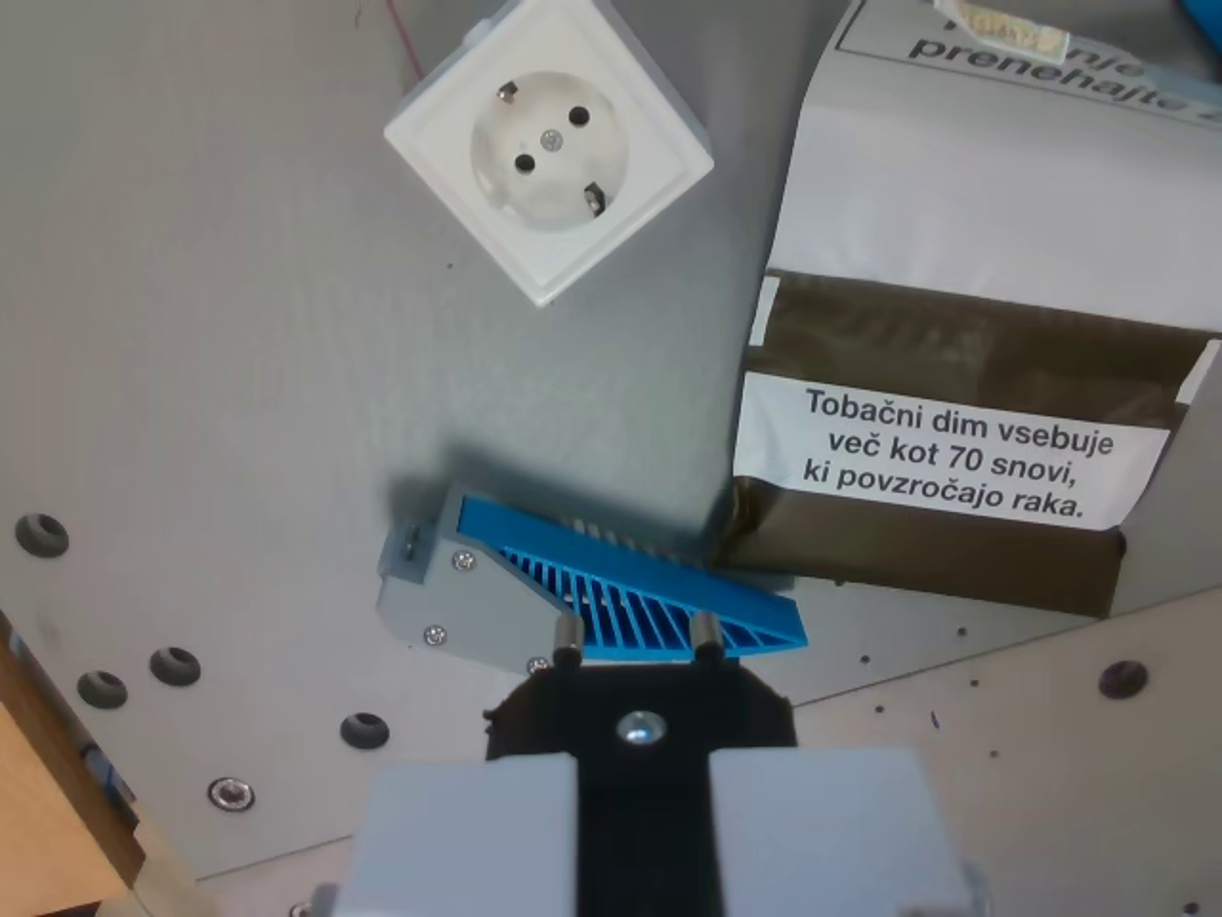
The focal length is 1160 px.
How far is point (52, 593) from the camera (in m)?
0.41
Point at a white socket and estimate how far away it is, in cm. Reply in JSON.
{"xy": [548, 132], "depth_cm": 30.7}
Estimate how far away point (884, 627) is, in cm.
42.7
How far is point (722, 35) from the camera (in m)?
0.33
